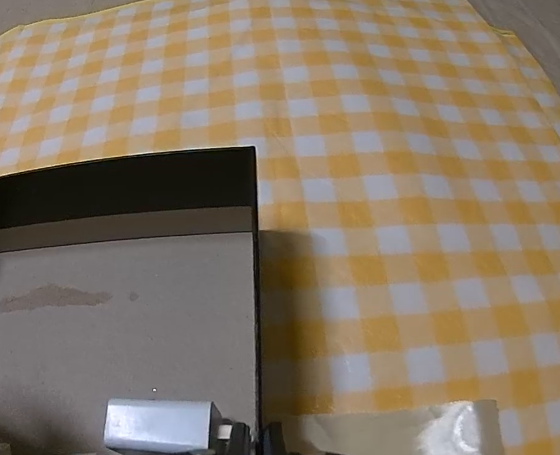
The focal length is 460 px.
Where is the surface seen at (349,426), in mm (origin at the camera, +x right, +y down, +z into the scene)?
(34, 93, 203)

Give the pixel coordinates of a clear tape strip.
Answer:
(424, 431)

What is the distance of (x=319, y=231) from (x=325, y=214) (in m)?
0.013

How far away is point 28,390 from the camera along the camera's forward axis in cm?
21.4

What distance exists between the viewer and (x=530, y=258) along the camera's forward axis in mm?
262

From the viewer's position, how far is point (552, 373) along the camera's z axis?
0.217m

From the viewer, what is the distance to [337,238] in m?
0.269

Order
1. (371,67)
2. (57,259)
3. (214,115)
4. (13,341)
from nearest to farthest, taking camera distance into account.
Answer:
(13,341), (57,259), (214,115), (371,67)

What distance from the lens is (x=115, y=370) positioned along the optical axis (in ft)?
0.724

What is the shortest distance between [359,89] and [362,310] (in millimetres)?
185

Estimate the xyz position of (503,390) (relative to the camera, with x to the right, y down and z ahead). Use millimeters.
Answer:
(120, 81, 213)

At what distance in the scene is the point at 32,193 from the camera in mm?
230

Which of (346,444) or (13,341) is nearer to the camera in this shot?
(346,444)

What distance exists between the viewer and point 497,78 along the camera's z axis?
374 mm

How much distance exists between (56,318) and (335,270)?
162 millimetres

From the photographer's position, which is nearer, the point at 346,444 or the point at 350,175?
the point at 346,444

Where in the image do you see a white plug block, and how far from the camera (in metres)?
(157, 421), 0.173 metres

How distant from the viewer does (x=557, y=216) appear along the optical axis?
0.931 feet

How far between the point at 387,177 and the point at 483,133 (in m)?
0.103
